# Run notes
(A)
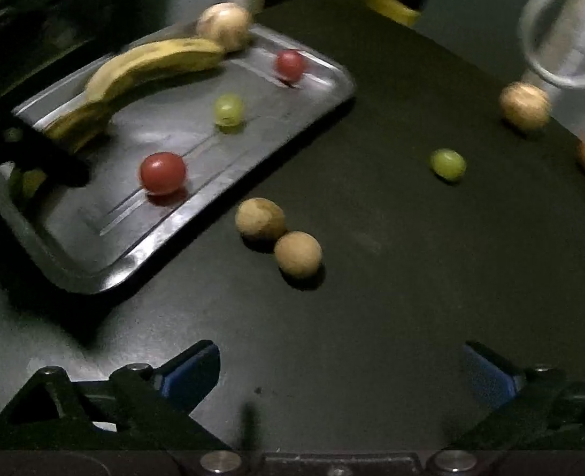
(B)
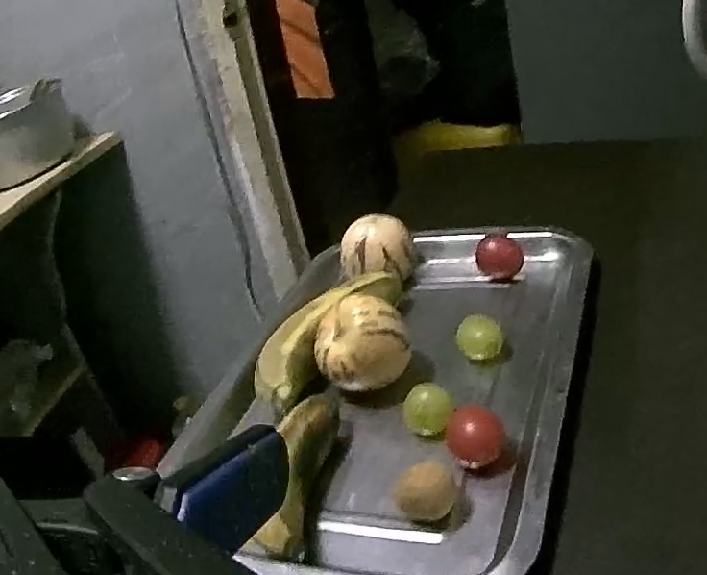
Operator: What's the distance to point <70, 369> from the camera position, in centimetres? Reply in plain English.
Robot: About 126.9 cm from the camera.
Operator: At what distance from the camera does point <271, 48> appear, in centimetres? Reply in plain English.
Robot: Its depth is about 110.4 cm.
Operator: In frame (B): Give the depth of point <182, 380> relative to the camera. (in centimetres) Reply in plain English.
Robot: 138.7 cm or so.
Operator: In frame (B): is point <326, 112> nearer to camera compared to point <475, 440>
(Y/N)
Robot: N
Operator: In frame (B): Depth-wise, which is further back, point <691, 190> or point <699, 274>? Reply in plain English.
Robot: Point <691, 190> is further.
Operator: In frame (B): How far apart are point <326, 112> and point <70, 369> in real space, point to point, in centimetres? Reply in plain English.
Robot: Around 92.2 cm.
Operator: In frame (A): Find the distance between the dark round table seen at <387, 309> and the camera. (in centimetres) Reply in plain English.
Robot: About 24.0 cm from the camera.
